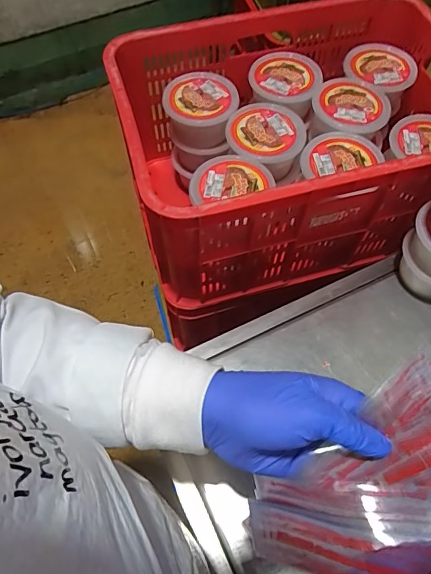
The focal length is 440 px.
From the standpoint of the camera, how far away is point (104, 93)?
6.878ft

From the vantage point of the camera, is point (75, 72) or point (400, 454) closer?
point (400, 454)

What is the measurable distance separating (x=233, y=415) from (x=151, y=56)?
624 mm

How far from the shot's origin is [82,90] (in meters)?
2.070

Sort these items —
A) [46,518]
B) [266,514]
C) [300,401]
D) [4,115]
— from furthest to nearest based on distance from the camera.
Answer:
[4,115] > [266,514] > [300,401] > [46,518]

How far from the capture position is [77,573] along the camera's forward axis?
0.579ft

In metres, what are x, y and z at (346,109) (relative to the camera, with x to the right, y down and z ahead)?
(0.201, -0.272, 0.675)

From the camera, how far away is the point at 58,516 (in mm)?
186

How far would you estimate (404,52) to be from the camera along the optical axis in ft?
2.471

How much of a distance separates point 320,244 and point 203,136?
0.842 feet

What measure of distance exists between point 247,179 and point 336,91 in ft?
0.728

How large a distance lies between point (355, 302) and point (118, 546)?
1.822 feet

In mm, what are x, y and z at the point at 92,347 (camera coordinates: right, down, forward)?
(-90, 45, 325)

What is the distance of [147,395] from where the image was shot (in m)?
0.301

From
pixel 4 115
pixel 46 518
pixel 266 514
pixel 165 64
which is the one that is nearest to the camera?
pixel 46 518

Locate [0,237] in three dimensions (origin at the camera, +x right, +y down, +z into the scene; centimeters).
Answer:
(-83.6, -19.2, 171.7)

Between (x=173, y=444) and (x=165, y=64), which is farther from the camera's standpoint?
(x=165, y=64)

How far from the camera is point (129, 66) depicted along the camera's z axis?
0.700 meters

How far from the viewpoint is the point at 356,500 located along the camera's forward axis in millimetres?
282

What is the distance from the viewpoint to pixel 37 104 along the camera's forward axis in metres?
2.053

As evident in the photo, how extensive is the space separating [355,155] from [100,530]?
0.601m

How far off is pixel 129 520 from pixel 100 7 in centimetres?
236.7

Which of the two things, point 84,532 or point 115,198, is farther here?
point 115,198
